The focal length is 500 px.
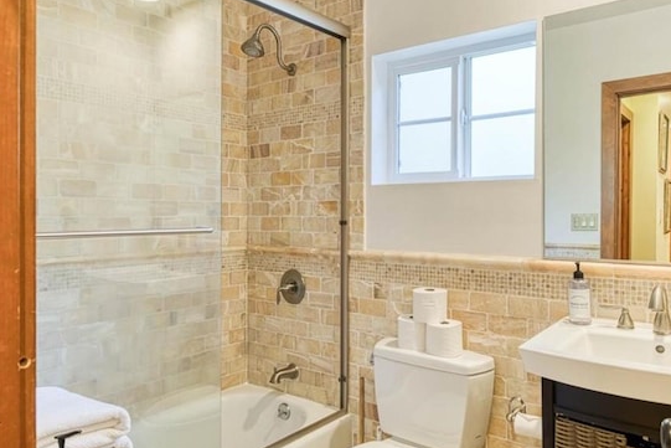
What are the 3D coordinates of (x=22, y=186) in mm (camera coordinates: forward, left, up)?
(427, 261, 31)

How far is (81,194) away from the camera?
1960mm

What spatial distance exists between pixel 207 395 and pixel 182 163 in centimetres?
104

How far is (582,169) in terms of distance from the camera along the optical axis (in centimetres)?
169

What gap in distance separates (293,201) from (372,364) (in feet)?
2.93

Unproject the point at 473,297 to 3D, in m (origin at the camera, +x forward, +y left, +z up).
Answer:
(1.91, -0.54, -0.29)

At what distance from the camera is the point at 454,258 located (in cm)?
195

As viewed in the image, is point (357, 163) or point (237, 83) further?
point (237, 83)

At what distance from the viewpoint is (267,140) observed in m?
2.64

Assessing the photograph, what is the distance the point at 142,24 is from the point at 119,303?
1.17 metres

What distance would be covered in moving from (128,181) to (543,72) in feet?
5.47

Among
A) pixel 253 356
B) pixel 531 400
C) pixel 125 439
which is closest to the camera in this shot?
pixel 125 439

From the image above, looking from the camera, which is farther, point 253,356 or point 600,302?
point 253,356

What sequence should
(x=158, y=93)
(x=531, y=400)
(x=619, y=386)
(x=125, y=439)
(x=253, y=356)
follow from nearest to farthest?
(x=619, y=386)
(x=125, y=439)
(x=531, y=400)
(x=158, y=93)
(x=253, y=356)

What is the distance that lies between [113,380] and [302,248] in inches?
39.0

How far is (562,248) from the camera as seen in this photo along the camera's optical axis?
172cm

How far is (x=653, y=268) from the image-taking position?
1546mm

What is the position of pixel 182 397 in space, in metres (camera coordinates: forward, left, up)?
(2.17, 0.66, -0.76)

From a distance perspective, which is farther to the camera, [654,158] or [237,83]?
[237,83]

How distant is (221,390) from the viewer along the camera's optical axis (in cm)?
245

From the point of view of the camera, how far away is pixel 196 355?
89.6 inches

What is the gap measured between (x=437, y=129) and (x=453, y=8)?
0.49 meters

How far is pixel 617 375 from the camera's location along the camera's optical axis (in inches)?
47.2
